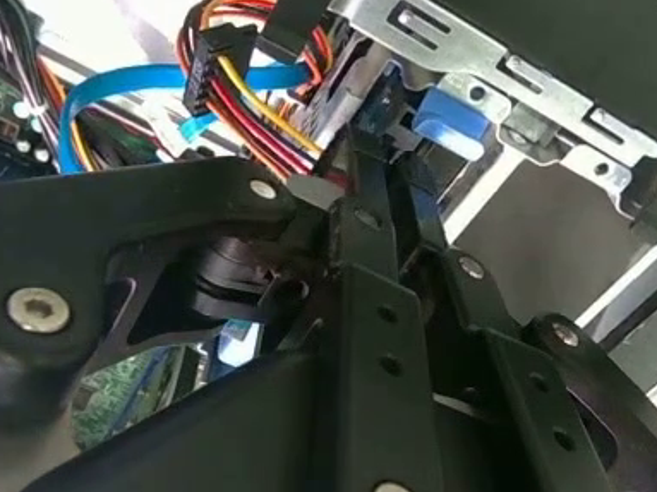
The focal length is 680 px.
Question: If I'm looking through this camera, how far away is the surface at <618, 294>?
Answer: 167 mm

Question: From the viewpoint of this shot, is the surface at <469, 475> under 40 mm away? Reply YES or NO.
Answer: NO

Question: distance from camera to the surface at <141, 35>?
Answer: 305 mm

